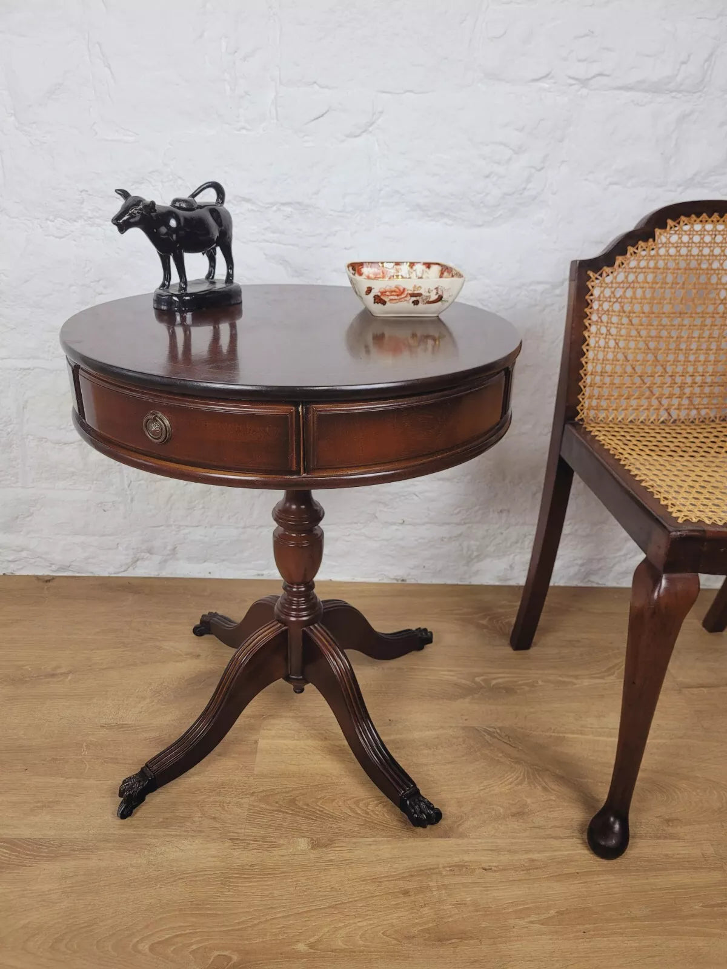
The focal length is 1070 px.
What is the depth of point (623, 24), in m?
1.54
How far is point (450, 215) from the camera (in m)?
1.63
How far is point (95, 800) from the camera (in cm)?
134.0
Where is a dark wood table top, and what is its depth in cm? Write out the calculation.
Location: (290, 346)
Opposite edges: (61, 342), (518, 346)
Size in the image = √((518 - 61)² + (346 - 342)²) = 457 px
True size ≈ 51.0 cm
Distance = focal length × true size / size in the image = 1070 × 51.0 / 457 = 119.4 cm
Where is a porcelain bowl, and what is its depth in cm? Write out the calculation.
Location: (405, 287)
Opposite edges: (351, 284), (460, 289)
Size in the image = √((460 - 351)² + (289 - 284)²) = 109 px
True size ≈ 13.3 cm
Distance = focal length × true size / size in the image = 1070 × 13.3 / 109 = 130.6 cm
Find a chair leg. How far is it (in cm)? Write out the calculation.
Location: (641, 690)
Opposite edges: (606, 856), (667, 574)
Size in the image = √((667 - 606)² + (856 - 574)²) = 289 px
True size ≈ 32.9 cm
Distance = focal length × true size / size in the image = 1070 × 32.9 / 289 = 121.8 cm
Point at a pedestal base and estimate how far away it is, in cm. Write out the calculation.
Location: (295, 660)
Opposite edges: (126, 817), (321, 509)
Size in the image = √((321 - 126)² + (817 - 509)²) = 365 px
True size ≈ 47.5 cm
Distance = focal length × true size / size in the image = 1070 × 47.5 / 365 = 139.2 cm
